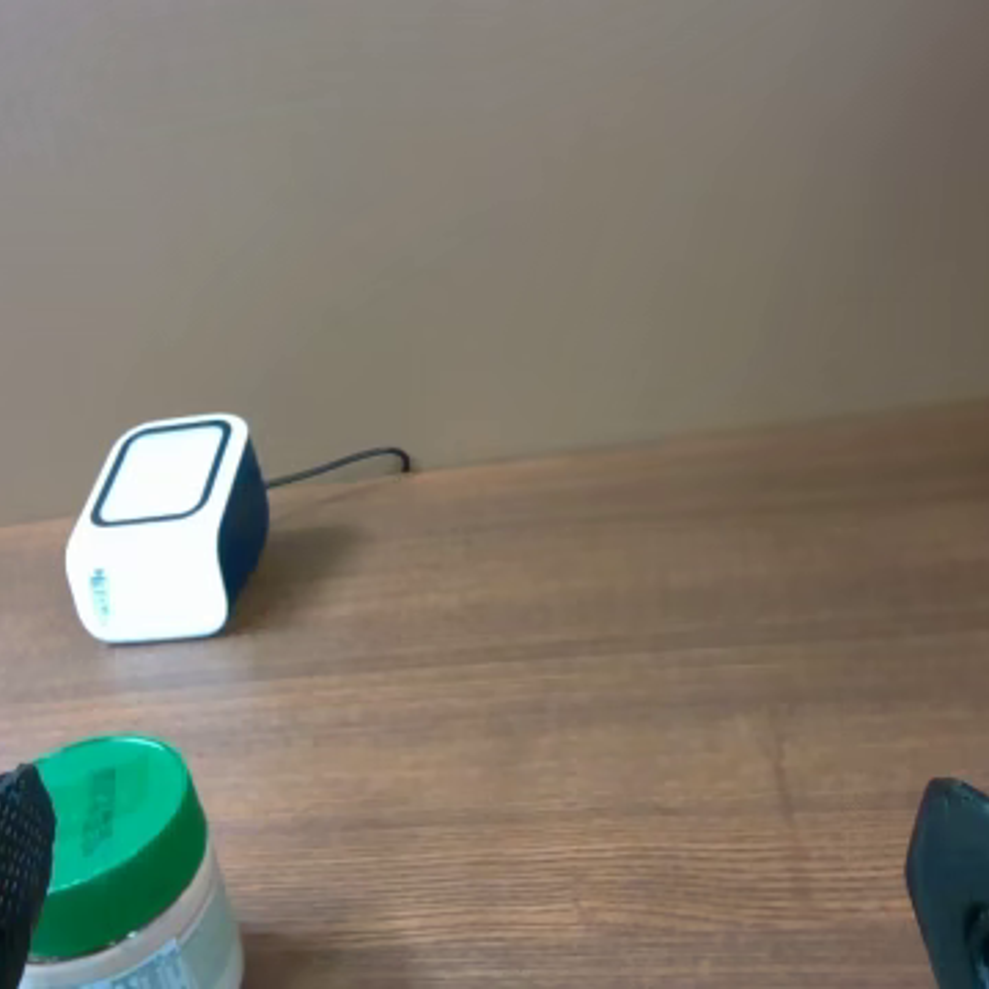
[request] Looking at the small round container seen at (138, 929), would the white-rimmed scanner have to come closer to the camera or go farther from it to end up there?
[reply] closer
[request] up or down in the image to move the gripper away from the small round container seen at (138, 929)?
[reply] up
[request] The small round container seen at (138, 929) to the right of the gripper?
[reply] no
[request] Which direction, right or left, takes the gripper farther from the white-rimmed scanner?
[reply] right
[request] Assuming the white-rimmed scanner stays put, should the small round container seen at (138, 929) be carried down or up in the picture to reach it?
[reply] up
